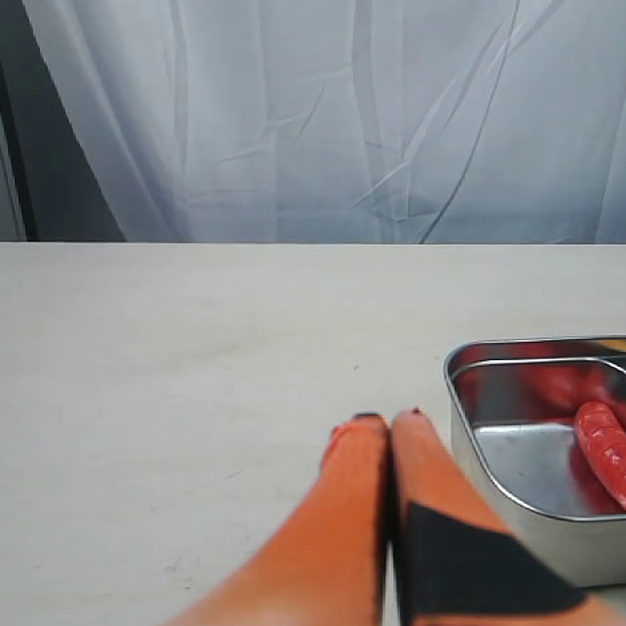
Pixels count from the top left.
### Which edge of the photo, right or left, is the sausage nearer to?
right

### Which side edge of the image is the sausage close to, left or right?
right

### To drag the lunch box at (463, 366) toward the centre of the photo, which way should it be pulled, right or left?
left

